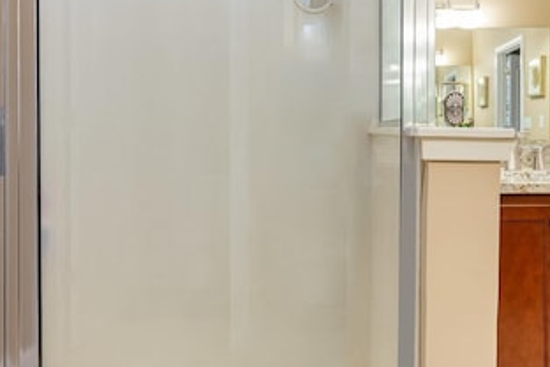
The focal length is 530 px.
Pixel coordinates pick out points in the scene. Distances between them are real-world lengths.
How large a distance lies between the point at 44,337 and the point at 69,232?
44 centimetres

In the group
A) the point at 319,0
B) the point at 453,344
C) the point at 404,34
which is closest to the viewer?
the point at 453,344

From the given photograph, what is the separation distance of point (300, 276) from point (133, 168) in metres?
0.68

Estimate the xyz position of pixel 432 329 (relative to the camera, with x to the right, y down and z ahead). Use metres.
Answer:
(0.32, 0.30, 1.05)

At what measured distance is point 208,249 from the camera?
1.91 metres

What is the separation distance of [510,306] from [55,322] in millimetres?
1297

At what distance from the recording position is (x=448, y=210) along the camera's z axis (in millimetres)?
1032

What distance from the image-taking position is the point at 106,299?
6.26 feet

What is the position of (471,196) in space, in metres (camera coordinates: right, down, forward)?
(0.40, 0.03, 1.03)

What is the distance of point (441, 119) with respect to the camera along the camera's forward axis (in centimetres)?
191

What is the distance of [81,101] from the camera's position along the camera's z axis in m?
1.82

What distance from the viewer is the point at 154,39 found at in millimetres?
1860

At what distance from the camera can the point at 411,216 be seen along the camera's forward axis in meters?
1.11

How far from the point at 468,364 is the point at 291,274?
890mm

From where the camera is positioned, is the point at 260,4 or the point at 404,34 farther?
the point at 260,4

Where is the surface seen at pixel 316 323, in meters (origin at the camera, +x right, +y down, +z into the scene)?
(0.15, 0.48, 1.85)

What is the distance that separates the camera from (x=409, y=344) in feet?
3.70

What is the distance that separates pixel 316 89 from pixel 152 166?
619 mm

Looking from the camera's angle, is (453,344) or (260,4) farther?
(260,4)

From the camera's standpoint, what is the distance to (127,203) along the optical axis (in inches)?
75.7

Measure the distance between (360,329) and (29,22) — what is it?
1.28 metres

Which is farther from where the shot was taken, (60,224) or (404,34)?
(60,224)

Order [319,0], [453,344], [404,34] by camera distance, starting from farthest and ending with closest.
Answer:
[319,0]
[404,34]
[453,344]
